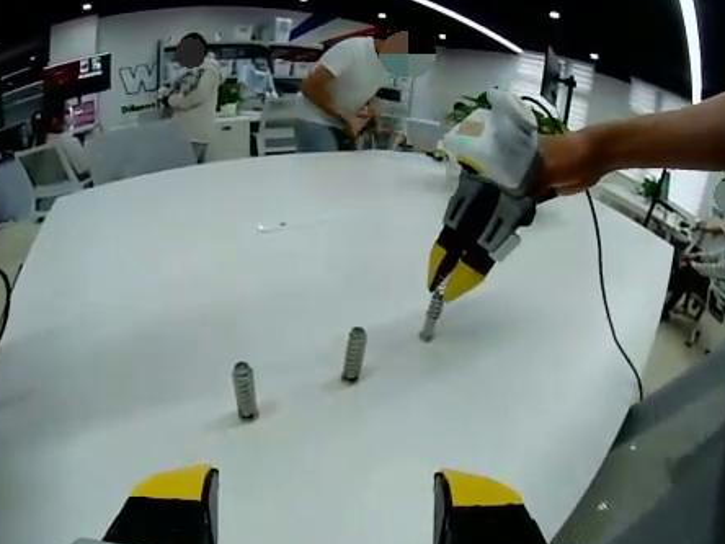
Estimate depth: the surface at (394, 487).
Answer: 21.6 cm
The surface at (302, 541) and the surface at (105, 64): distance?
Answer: 353.9 cm
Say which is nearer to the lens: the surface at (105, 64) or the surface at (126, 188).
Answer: The surface at (126, 188)
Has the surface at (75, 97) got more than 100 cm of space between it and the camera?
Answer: Yes
